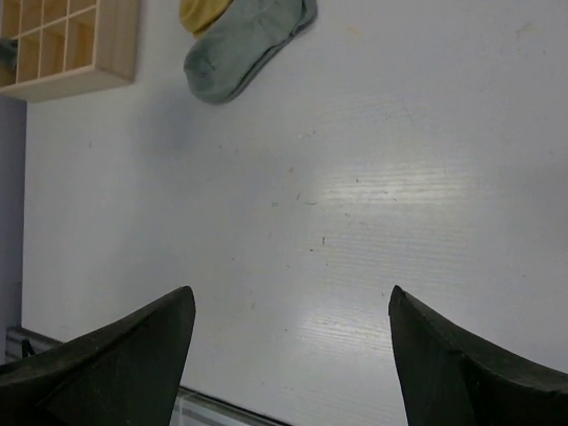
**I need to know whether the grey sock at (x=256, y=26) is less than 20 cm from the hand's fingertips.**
no

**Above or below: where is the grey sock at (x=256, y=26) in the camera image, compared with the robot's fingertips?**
above

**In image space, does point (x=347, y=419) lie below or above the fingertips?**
below

